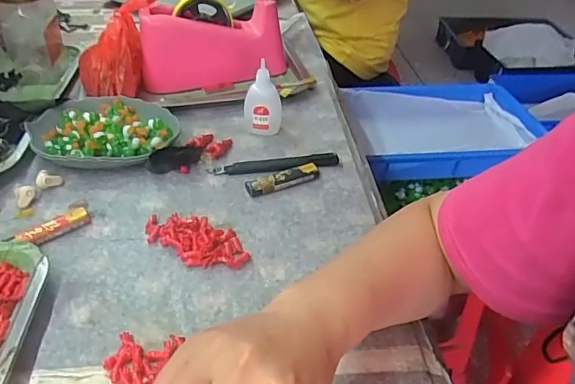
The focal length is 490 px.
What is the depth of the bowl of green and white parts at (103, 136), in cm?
57.7
